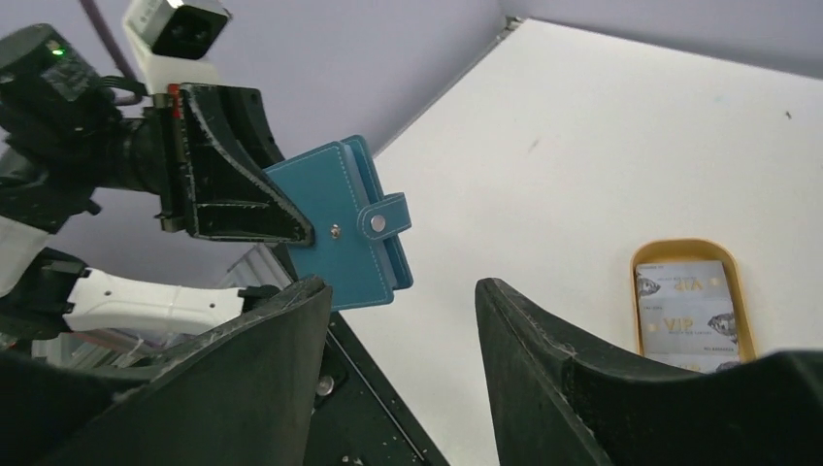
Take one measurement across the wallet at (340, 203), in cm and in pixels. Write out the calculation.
Actual size ≈ 10.3 cm
Opposite edges: (324, 145), (370, 306)
Size in the image = sqrt((370 - 324)^2 + (306 - 145)^2) = 167 px
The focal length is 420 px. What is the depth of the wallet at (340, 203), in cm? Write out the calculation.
Depth = focal length * actual size / size in the image = 420 * 10.3 / 167 = 25.9 cm
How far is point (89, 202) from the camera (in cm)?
33.6
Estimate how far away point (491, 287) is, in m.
0.13
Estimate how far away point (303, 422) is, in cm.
11.7
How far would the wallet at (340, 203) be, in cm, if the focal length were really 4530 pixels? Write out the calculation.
Depth = focal length * actual size / size in the image = 4530 * 10.3 / 167 = 279.4 cm
